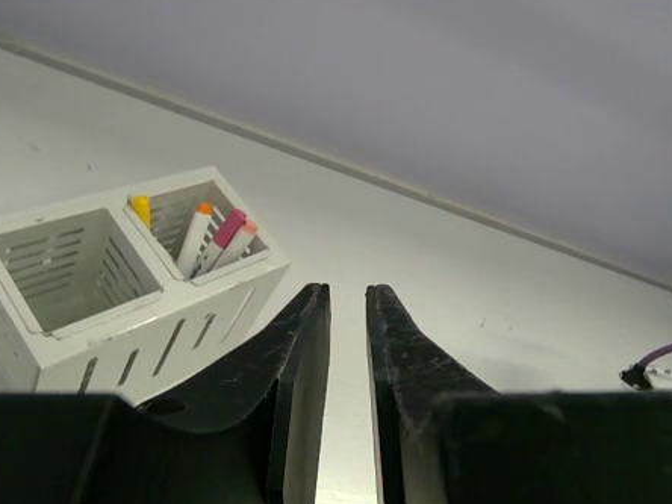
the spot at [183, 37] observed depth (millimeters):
690
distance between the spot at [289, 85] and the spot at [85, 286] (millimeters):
386
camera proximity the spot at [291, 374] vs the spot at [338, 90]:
spot at [291, 374]
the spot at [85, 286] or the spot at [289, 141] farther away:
spot at [289, 141]
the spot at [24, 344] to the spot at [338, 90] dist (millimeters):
515
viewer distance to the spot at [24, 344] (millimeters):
325
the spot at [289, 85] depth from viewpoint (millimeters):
737
